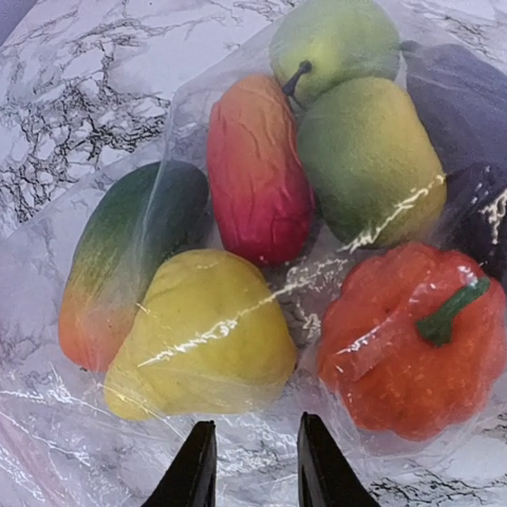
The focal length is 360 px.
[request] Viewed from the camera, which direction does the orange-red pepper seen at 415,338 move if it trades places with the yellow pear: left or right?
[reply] Left.
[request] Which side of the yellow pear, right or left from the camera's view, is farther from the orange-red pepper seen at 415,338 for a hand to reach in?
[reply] Left.
